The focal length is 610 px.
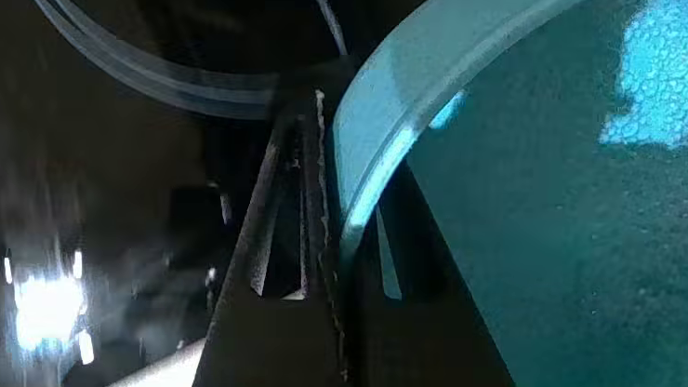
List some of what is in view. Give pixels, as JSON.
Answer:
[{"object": "light blue bowl", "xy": [599, 220]}]

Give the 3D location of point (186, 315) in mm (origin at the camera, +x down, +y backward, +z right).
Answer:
(47, -233, -62)

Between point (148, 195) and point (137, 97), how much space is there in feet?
0.126

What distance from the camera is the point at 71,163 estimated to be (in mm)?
221

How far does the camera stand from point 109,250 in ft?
0.746

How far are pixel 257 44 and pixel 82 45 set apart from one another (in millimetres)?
68

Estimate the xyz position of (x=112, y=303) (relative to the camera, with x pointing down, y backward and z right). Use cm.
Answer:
(4.3, -23.0, -9.1)

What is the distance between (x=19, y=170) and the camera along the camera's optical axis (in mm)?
217

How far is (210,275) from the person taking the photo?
23.4 centimetres

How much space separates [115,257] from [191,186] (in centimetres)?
4.0

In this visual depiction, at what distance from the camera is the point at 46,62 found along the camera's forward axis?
217mm

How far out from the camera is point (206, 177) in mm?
231

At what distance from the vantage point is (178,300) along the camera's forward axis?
0.764 ft

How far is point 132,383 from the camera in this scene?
232mm
